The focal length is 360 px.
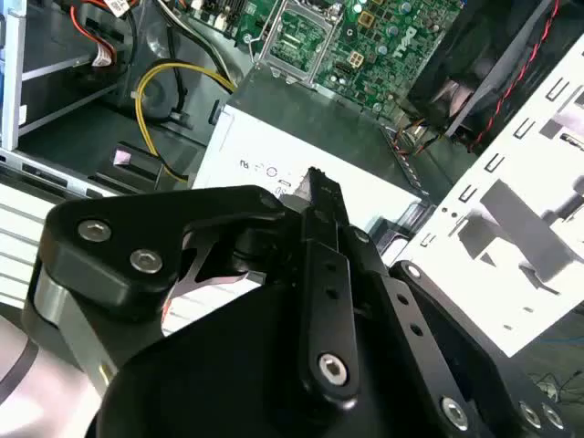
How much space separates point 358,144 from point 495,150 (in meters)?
0.093

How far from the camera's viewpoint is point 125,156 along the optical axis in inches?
8.83

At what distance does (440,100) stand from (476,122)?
4.9cm

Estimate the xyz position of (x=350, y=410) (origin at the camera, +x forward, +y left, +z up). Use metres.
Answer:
(0.062, -0.010, -0.034)

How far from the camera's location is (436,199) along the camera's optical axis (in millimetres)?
234

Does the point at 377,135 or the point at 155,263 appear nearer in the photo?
the point at 155,263

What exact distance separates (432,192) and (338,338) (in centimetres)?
19.6

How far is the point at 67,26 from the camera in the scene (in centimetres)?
28.8

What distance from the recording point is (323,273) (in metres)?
0.090

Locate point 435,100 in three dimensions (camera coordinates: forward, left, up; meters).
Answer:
(0.248, -0.100, 0.080)

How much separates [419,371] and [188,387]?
4.4 centimetres

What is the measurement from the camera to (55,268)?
0.073 metres

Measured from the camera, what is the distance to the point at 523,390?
8.3 centimetres

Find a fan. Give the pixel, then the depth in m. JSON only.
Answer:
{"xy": [493, 65], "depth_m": 0.185}

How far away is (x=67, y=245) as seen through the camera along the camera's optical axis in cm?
7.0

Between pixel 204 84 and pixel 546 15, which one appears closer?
pixel 546 15

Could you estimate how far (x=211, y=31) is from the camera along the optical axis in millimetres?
315

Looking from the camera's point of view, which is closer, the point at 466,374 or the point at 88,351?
the point at 88,351
